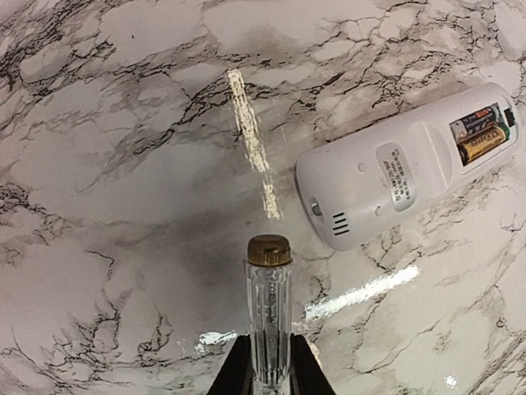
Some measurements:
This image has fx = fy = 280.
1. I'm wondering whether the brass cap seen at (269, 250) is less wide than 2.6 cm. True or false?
True.
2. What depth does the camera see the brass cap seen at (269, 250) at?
I'd estimate 8.2 cm.
